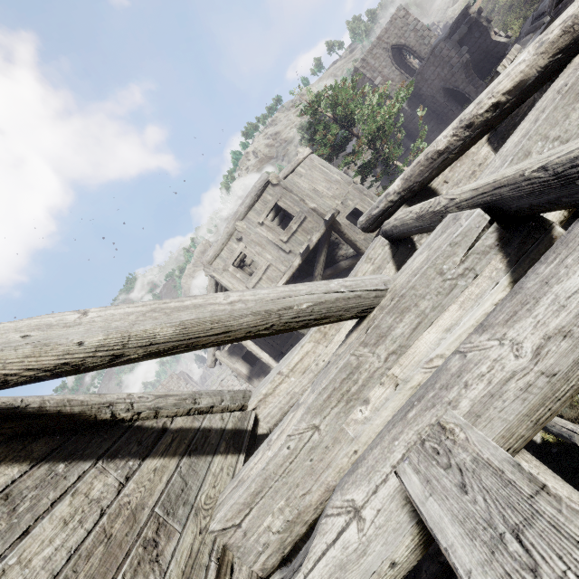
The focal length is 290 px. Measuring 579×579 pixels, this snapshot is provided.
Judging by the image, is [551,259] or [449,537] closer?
[449,537]

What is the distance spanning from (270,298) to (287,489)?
1.96 metres

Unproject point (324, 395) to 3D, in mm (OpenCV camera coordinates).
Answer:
(338, 1031, 2807)

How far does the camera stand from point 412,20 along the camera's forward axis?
2381 cm

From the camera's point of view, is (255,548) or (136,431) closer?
(255,548)

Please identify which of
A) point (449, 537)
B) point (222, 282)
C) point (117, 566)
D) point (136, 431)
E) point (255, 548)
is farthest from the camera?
point (222, 282)

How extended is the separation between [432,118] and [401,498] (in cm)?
3034

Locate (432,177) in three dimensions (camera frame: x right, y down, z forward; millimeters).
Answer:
(2308, -1799, 4660)

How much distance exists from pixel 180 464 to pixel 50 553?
1409mm

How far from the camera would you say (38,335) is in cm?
187

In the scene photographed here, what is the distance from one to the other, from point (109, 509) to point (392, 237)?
5.08 meters

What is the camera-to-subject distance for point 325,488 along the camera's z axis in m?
2.82

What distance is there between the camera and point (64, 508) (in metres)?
2.33

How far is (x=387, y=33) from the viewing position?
2400 cm

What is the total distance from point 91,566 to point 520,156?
4930 mm

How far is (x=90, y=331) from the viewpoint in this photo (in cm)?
197

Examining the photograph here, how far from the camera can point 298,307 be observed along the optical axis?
2.59 metres

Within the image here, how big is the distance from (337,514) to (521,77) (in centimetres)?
470

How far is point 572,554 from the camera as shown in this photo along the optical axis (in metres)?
0.71

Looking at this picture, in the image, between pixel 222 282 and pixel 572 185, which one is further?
pixel 222 282

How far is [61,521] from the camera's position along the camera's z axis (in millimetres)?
2256

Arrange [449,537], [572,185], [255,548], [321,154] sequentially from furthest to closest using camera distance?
1. [321,154]
2. [255,548]
3. [572,185]
4. [449,537]

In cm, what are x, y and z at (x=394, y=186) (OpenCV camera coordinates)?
(186, -181, 510)
